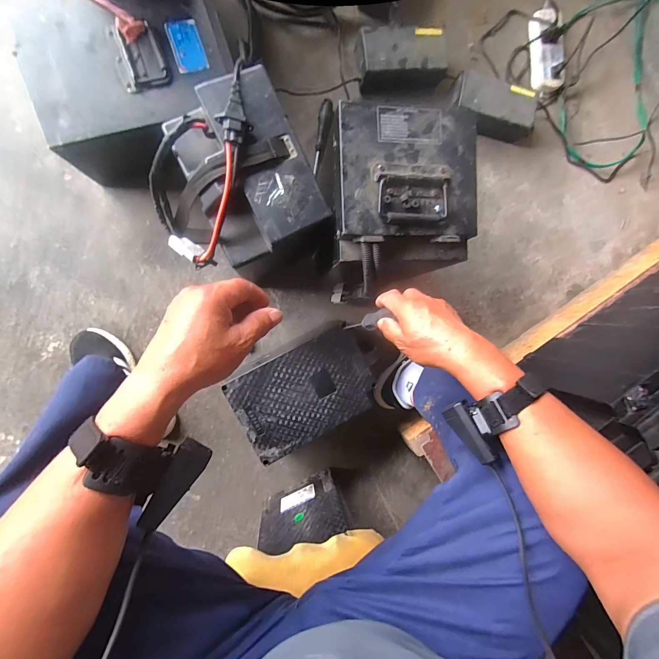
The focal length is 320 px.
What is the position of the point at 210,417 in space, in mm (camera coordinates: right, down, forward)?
(-269, 200, 724)

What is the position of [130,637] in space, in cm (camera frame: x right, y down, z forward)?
(-18.0, 27.8, 28.8)

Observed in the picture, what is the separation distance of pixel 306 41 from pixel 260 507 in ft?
3.559

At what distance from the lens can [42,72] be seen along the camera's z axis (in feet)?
1.680

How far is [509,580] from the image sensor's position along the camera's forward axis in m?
0.322

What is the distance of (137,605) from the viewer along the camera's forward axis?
0.978 ft

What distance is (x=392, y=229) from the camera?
41.6 centimetres

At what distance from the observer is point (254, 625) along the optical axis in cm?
36.7

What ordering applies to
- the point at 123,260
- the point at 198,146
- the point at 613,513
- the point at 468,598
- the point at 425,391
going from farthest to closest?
the point at 123,260 > the point at 425,391 > the point at 198,146 > the point at 468,598 > the point at 613,513

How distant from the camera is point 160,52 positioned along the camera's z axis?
52.9 centimetres

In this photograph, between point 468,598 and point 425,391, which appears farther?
point 425,391

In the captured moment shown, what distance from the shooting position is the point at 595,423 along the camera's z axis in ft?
1.689

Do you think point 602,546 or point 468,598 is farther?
point 468,598

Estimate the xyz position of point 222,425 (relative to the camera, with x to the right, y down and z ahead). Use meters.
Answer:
(-0.244, 0.220, 0.728)

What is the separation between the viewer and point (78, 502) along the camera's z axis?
0.219m

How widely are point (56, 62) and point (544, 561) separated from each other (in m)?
0.944

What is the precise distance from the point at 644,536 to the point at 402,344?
0.813ft

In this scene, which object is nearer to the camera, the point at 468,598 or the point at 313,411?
the point at 468,598

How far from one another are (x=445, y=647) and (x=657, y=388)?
480 millimetres

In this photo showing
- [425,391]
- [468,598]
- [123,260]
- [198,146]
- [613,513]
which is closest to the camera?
[613,513]

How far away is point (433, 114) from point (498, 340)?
23.97 inches

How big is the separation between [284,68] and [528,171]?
0.652m

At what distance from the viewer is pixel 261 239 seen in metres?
0.474
